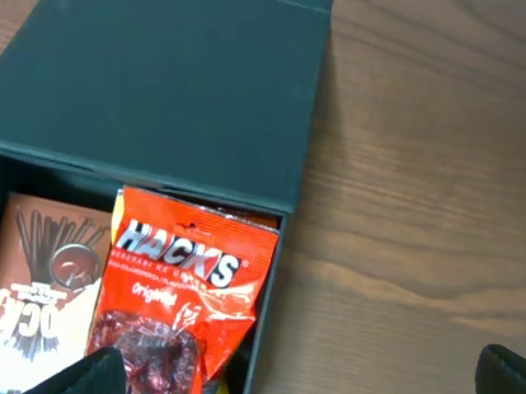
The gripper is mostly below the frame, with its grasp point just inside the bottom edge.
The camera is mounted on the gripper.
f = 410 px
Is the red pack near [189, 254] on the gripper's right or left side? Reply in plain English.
In the photo, the red pack near [189, 254] is found to the left of the gripper.

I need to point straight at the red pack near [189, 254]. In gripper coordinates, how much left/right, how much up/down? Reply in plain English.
The alignment correction needed for the red pack near [189, 254] in the gripper frame is 6.4cm to the left and 4.8cm down.

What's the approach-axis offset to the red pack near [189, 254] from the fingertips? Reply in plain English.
The remaining forward travel before the fingers are even with the red pack near [189, 254] is 14.7cm.

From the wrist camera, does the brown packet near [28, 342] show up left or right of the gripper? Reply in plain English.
The brown packet near [28, 342] lies to the gripper's left.

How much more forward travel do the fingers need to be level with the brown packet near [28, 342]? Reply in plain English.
Counting only the direction the gripper points, the brown packet near [28, 342] is ahead of the jaw tips by 14.7cm.

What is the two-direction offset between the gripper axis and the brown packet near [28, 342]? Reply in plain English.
Aligning the claw with the brown packet near [28, 342] in the end effector's frame takes 18.2cm to the left and 11.6cm down.

